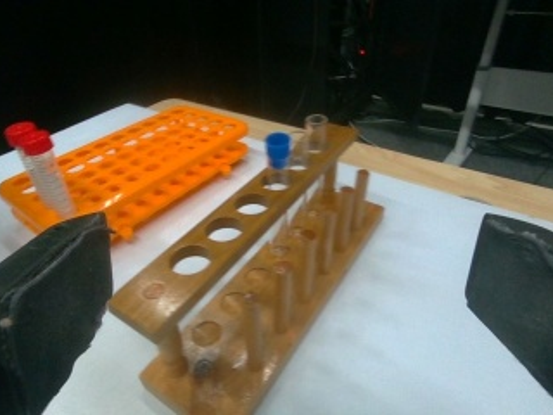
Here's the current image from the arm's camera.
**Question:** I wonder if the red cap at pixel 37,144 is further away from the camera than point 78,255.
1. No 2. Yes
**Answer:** 2

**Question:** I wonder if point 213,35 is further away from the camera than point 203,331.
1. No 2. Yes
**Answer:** 2

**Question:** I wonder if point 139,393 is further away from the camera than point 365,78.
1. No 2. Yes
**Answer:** 1

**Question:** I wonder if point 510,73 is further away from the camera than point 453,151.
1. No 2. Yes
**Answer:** 1

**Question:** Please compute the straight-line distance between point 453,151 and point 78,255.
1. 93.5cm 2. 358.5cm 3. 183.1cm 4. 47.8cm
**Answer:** 3

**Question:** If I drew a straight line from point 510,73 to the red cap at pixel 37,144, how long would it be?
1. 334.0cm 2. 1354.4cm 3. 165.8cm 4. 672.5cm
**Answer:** 3

